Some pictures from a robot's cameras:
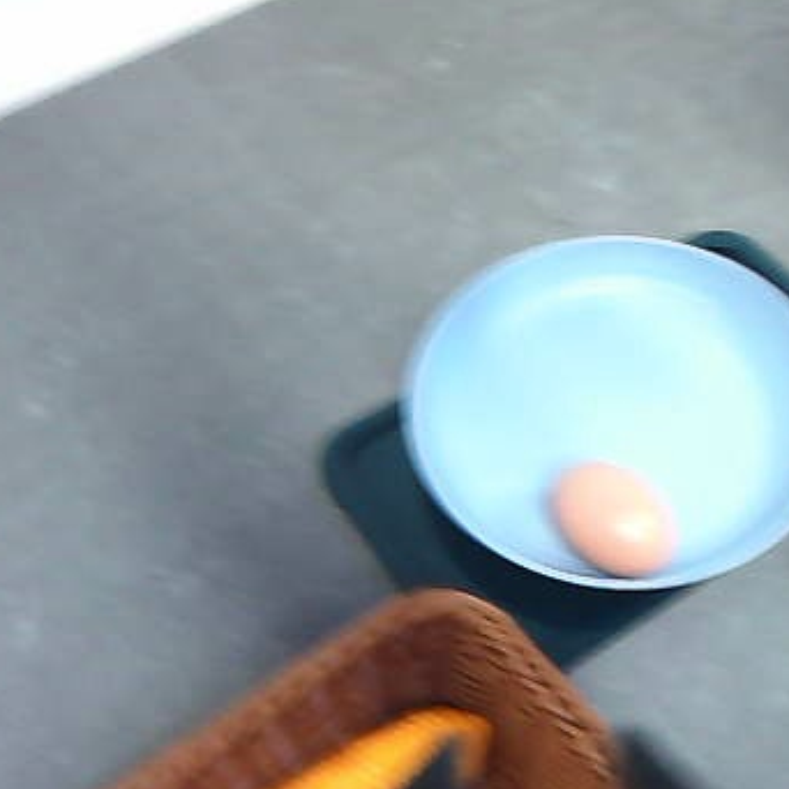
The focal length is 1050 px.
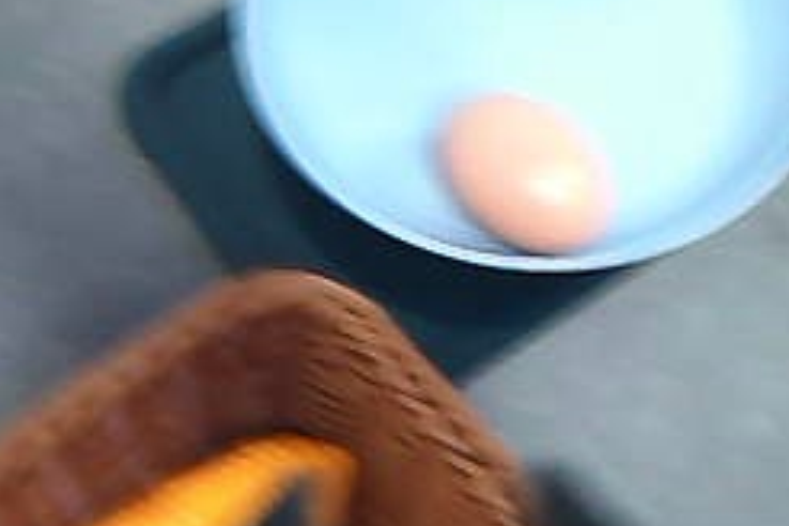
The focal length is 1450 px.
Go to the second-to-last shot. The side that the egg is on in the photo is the right.
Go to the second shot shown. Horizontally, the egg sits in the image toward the right.
